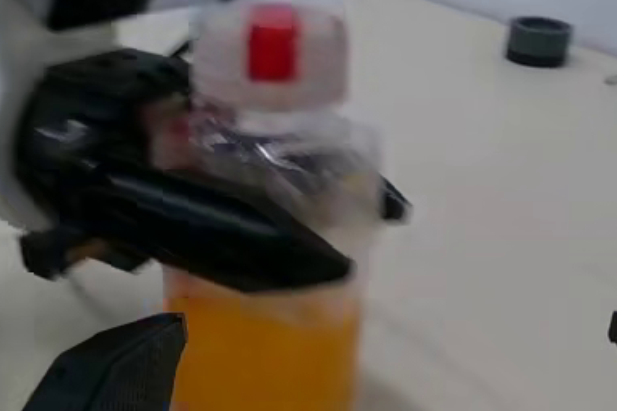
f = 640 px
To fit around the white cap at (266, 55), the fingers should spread 2.6 cm.
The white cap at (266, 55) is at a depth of 14.6 cm.
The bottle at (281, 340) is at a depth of 16.7 cm.
